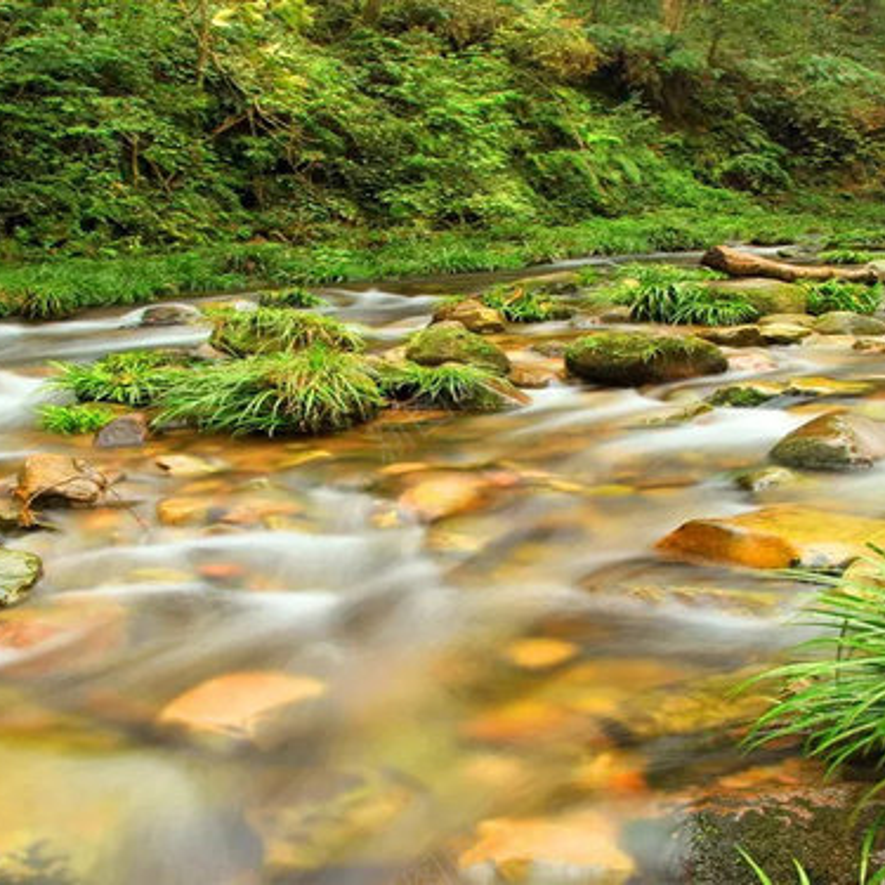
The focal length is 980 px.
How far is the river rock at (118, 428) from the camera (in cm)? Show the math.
Endpoints: (93, 439), (150, 433)
Physical size ≈ 34.6 cm
Apparent size = √((150 − 93)² + (439 − 433)²) = 57 px
Distance from the camera = focal length × physical size / apparent size = 980 × 34.6 / 57 = 594.9 cm
